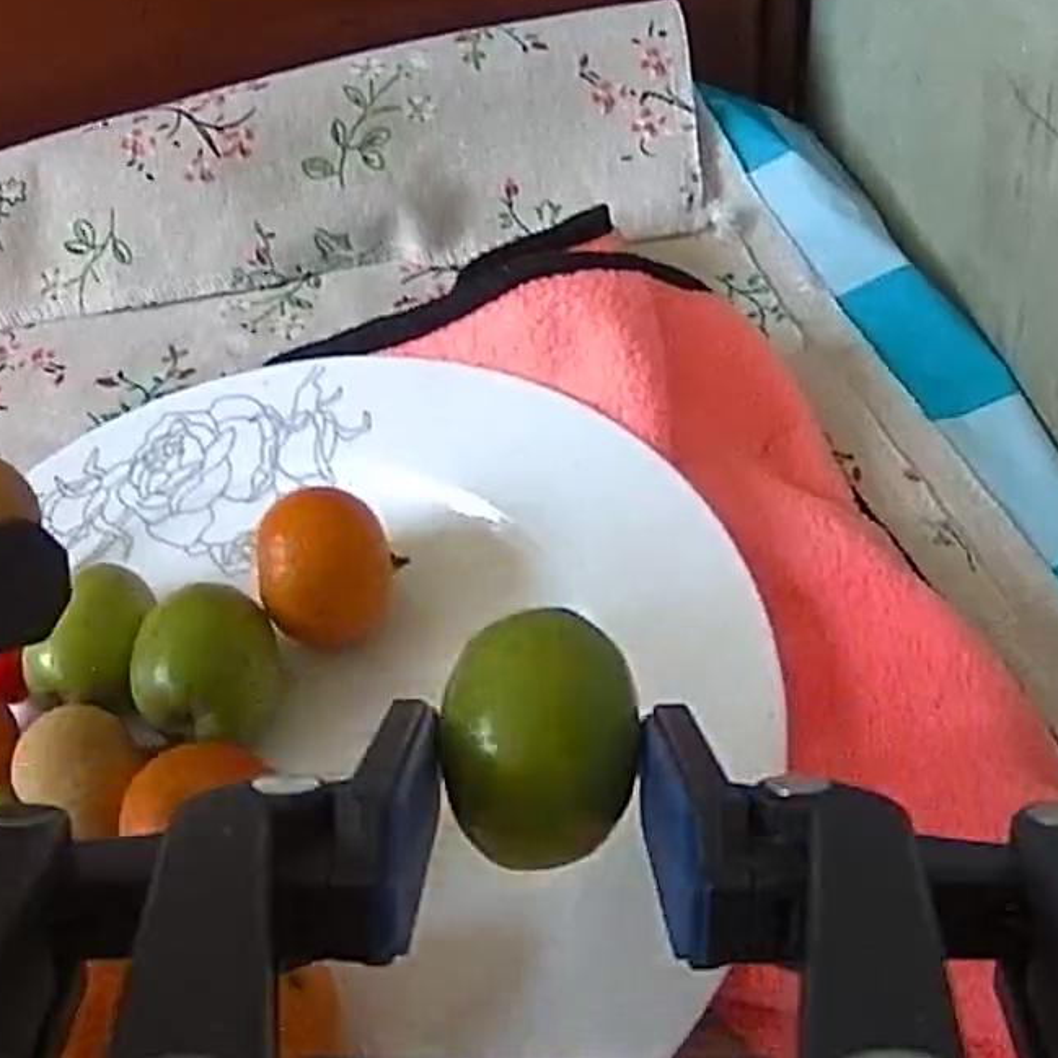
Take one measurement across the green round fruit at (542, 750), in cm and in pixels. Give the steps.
Actual span ≈ 3.0 cm
Edge pixels: (518, 614), (564, 866)
Span in pixels = √((564 − 518)² + (866 − 614)²) = 256 px
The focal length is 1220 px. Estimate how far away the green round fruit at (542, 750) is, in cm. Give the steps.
Distance = focal length × actual span ÷ span in pixels = 1220 × 3.0 ÷ 256 = 14.3 cm
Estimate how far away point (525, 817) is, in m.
0.133
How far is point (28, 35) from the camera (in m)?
0.344
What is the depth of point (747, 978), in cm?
18.5
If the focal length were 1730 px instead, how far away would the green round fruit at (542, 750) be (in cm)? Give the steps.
Distance = focal length × actual span ÷ span in pixels = 1730 × 3.0 ÷ 256 = 20.3 cm
